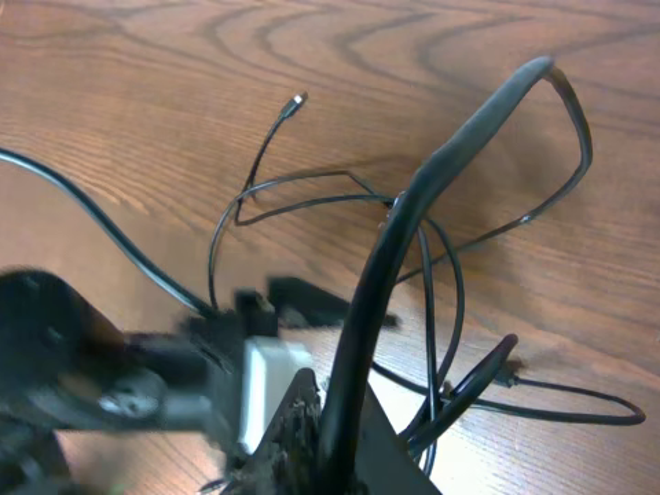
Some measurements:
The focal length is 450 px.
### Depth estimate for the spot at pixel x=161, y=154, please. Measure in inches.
22.9 in

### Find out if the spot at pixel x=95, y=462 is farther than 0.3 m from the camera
yes

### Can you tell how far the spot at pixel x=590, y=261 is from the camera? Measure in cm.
36.7 cm

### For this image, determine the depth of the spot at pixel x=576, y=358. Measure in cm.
36.4 cm

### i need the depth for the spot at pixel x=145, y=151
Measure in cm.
59.5 cm

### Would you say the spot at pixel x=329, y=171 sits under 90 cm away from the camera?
yes

